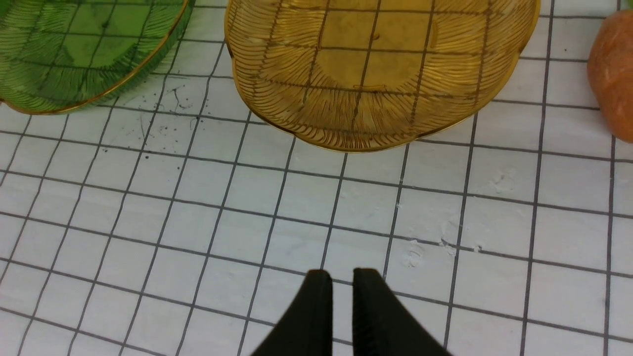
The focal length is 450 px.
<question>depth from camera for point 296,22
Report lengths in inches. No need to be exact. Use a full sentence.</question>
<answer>From the lens, point 296,22 is about 17 inches away.</answer>
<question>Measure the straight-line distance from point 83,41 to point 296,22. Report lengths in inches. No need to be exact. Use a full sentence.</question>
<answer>As the crow flies, point 83,41 to point 296,22 is 9 inches.</answer>
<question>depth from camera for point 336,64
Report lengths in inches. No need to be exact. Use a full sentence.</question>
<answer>Along the camera's viewing axis, point 336,64 is 16 inches out.</answer>
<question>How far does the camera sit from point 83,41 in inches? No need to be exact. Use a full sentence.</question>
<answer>From the lens, point 83,41 is about 19 inches away.</answer>
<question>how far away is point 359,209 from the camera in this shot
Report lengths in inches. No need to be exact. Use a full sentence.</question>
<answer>In camera coordinates, point 359,209 has a depth of 14 inches.</answer>
